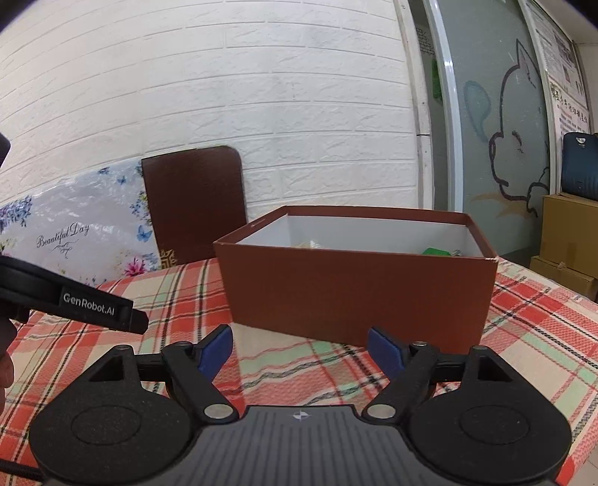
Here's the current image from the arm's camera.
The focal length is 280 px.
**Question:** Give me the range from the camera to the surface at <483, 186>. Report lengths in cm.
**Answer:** Roughly 75.2 centimetres.

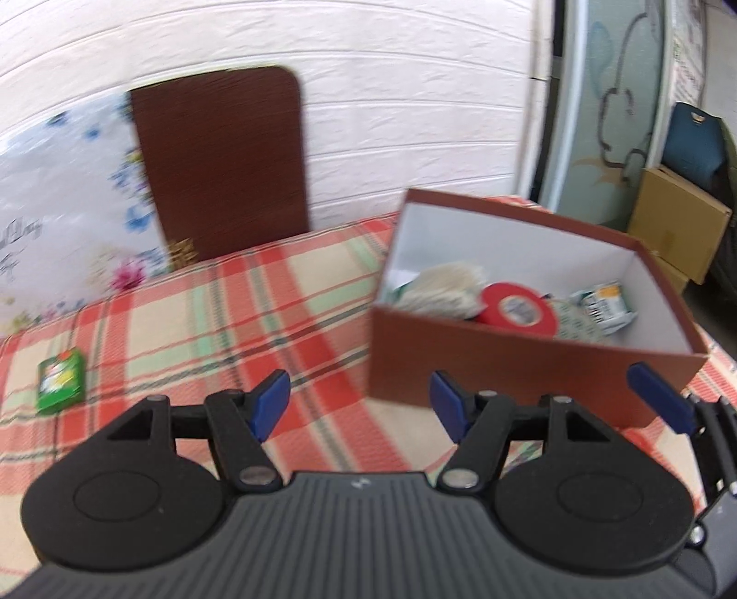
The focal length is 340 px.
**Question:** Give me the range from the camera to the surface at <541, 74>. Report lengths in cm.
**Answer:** Roughly 50.1 centimetres.

